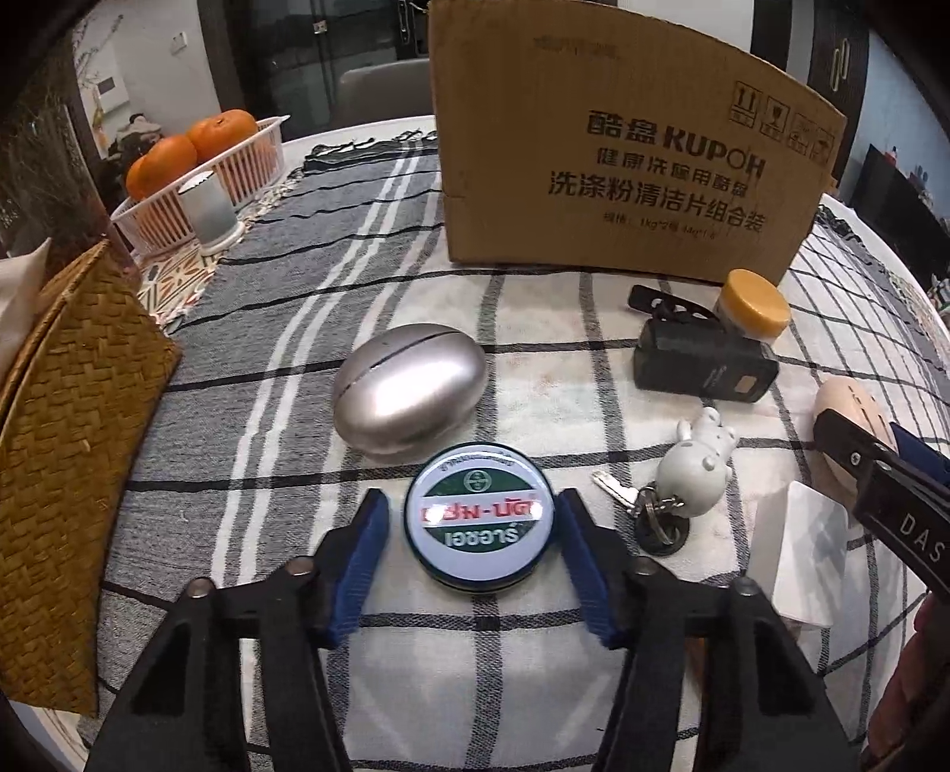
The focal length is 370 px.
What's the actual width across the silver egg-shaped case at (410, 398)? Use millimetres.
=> Width-wise, the silver egg-shaped case at (410, 398) comes in at 62 millimetres.
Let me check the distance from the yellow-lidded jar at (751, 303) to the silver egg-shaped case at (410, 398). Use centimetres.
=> The segment joining the yellow-lidded jar at (751, 303) and the silver egg-shaped case at (410, 398) has a length of 15.6 centimetres.
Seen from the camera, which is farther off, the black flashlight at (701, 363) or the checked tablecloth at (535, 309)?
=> Given the black flashlight at (701, 363) and the checked tablecloth at (535, 309), the farther one from the lens is the checked tablecloth.
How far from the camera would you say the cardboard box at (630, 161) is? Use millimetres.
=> From the lens, the cardboard box at (630, 161) is about 130 millimetres away.
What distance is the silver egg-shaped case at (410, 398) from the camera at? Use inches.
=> The silver egg-shaped case at (410, 398) has a depth from the camera of 4.9 inches.
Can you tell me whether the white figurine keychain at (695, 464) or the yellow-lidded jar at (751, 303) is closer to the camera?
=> Weighing the white figurine keychain at (695, 464) against the yellow-lidded jar at (751, 303) for camera distance, the nearer is the white figurine keychain.
